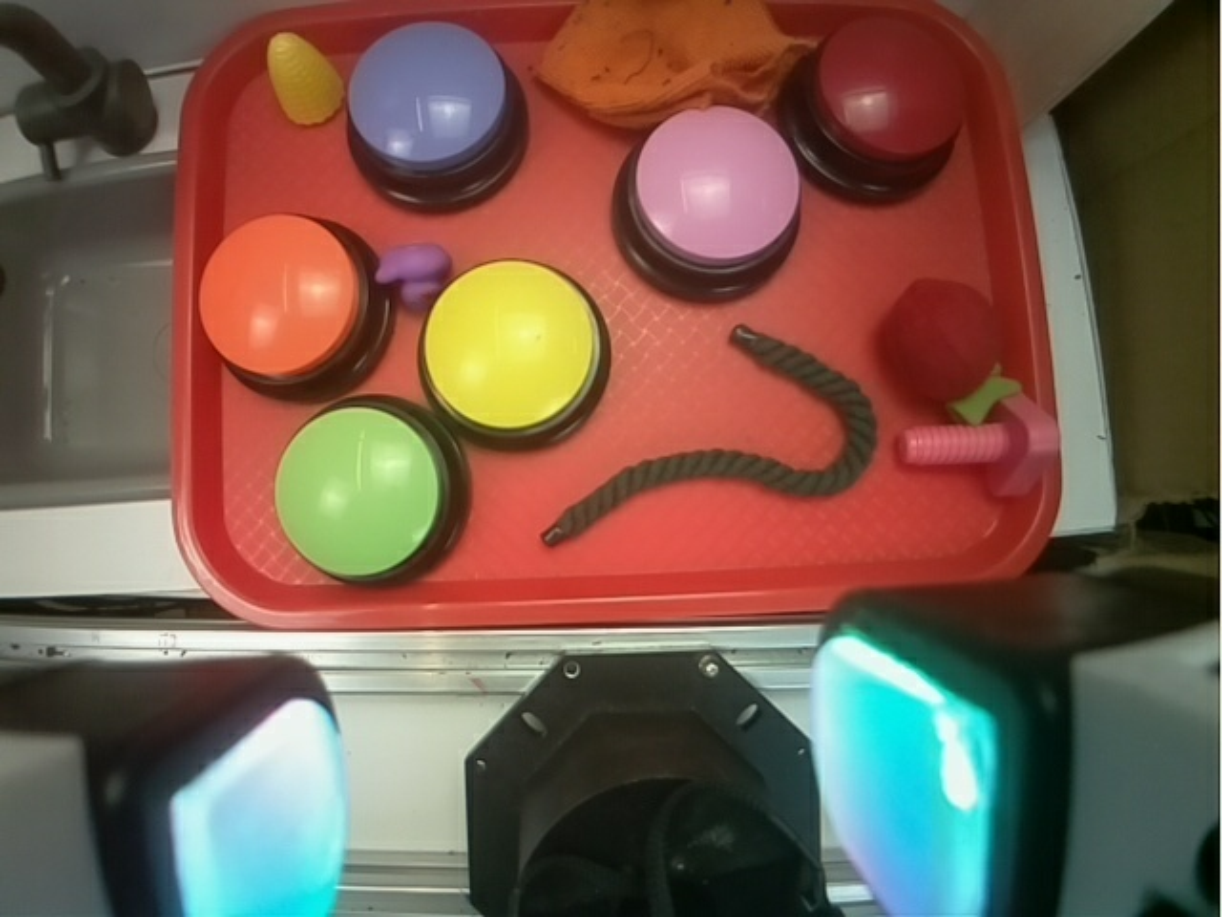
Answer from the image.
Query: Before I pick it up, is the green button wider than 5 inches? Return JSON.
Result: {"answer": false}
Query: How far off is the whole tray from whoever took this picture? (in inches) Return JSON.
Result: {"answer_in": 11.9}
